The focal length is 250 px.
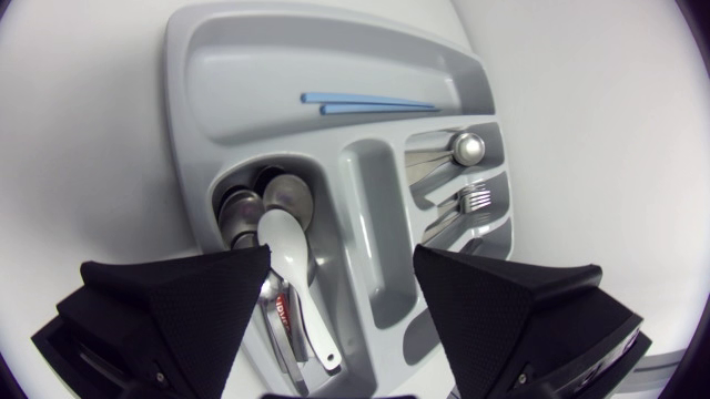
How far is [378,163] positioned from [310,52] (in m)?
0.097

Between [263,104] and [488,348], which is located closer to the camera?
[488,348]

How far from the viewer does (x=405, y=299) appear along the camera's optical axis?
6.67 inches

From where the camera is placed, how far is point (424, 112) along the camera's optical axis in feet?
0.858

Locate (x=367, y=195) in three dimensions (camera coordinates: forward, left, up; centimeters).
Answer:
(17.4, -1.6, -0.6)

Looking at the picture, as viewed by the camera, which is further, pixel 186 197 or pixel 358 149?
pixel 358 149

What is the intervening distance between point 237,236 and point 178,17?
0.116 m

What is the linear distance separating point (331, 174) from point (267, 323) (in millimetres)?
95

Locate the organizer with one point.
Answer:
(190, 67)

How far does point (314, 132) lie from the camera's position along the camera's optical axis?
12.2 centimetres

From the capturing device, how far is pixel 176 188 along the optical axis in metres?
0.112

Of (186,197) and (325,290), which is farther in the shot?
(325,290)

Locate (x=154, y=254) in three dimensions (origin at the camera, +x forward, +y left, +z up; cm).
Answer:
(10.0, 9.9, -3.5)

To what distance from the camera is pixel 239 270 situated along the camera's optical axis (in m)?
0.083

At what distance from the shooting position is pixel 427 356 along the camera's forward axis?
0.176 m

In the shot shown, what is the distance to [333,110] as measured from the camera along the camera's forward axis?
0.174 m

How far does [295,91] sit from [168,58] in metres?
0.091

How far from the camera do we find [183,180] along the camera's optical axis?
89mm

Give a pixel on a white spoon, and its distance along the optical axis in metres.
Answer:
(294,264), 0.126 metres
